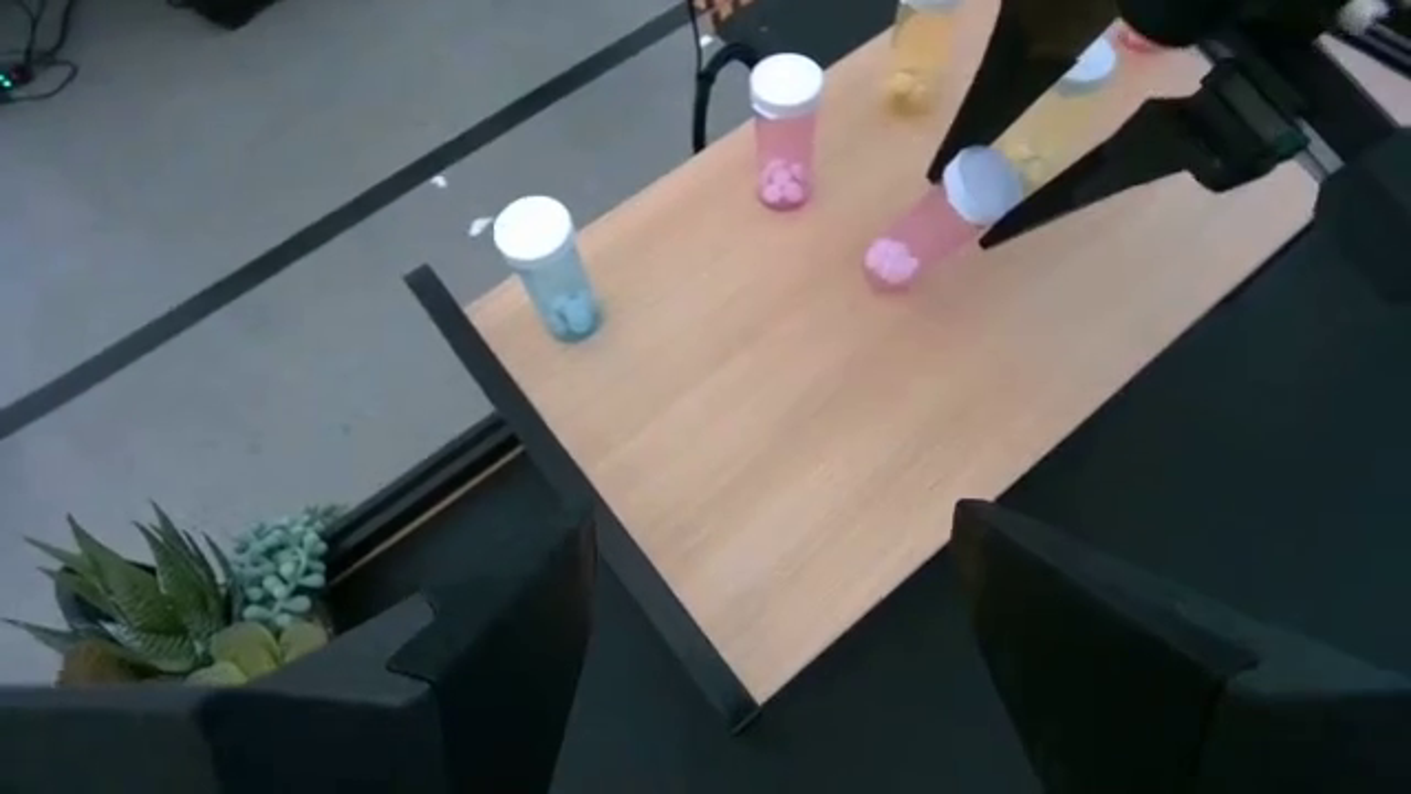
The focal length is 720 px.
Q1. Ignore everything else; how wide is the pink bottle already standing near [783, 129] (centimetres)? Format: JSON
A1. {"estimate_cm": 2.2}

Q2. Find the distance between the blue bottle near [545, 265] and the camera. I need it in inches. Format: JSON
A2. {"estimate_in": 9.6}

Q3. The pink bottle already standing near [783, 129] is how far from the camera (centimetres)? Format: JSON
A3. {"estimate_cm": 26.5}

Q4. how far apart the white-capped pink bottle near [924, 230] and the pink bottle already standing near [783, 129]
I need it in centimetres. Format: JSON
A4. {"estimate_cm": 6.5}

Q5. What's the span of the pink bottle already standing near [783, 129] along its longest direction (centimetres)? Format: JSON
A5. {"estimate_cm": 6.2}

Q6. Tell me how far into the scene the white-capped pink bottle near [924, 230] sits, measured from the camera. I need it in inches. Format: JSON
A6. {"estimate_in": 9.8}

